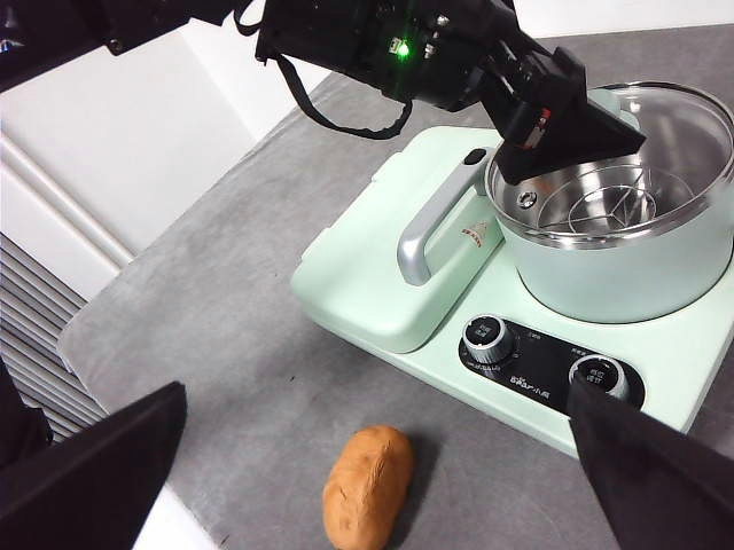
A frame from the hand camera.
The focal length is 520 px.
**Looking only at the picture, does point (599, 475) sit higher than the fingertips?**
No.

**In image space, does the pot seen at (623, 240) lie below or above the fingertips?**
Above.

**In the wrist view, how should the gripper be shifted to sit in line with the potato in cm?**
0.6 cm to the left and 20.4 cm down.

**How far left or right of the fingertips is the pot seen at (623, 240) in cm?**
14.5 cm to the right.

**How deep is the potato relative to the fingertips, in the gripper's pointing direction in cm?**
19.1 cm.

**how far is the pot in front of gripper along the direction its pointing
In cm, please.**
18.9 cm.

